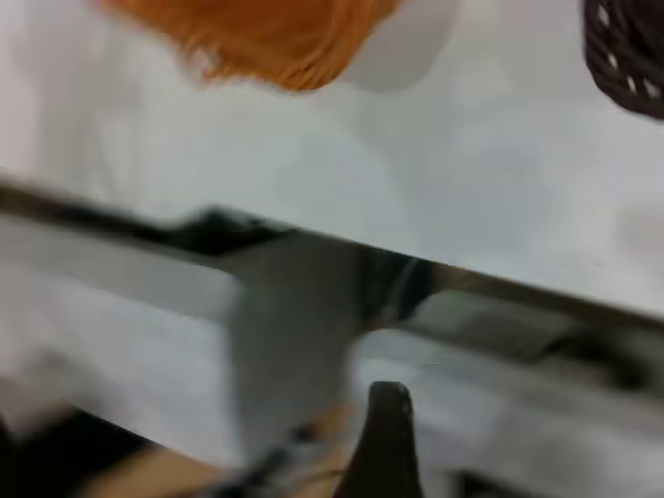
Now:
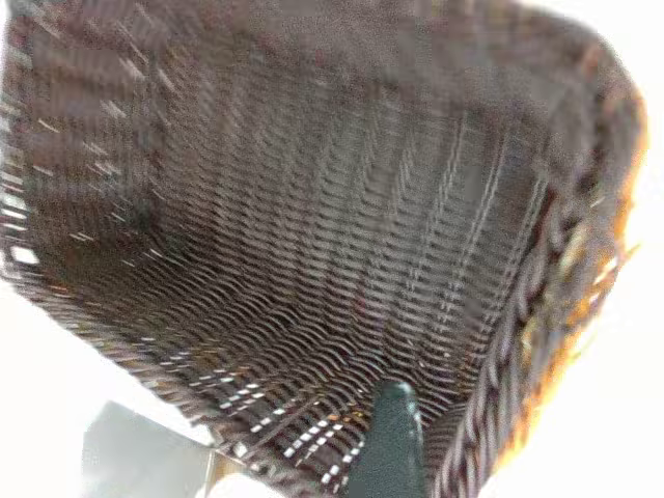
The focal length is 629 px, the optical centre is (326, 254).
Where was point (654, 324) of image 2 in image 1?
out of view
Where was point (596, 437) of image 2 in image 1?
out of view
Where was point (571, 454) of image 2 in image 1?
out of view
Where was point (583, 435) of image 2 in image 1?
out of view
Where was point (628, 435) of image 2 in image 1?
out of view
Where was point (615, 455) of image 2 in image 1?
out of view
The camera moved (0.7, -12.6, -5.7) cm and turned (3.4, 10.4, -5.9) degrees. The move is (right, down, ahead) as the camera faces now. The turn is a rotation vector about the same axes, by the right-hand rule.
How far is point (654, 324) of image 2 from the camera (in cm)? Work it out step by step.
Match in image 1: out of view, so can't triangulate
Depth by eye ≈ 33.8 cm
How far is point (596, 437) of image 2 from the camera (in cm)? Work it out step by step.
Match in image 1: out of view, so can't triangulate
Depth by eye ≈ 35.9 cm
